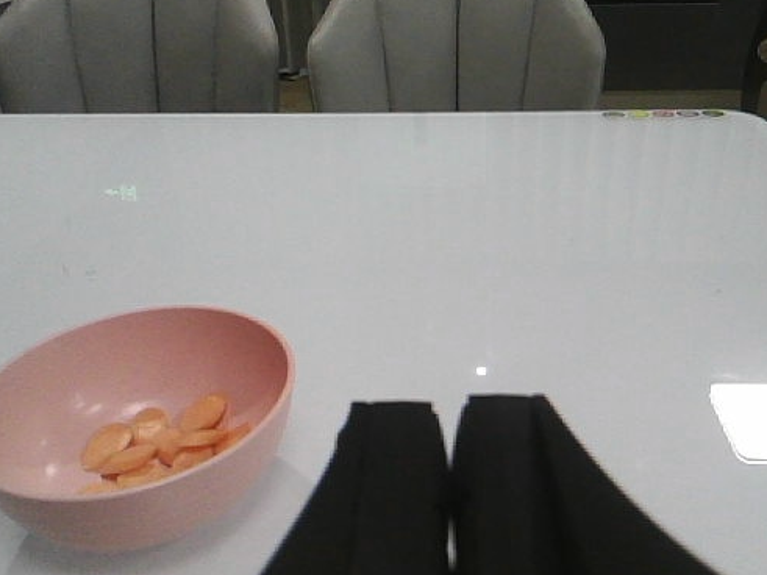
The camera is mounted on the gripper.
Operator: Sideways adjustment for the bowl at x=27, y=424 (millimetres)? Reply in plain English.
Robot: Seen from the wrist camera, the bowl is offset from the fingertips by 176mm left.
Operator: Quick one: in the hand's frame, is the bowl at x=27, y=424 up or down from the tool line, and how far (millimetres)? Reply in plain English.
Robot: For the arm to point straight at the bowl at x=27, y=424, its up/down shift in the gripper frame is 116mm down.
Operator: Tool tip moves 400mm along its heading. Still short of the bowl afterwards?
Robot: No.
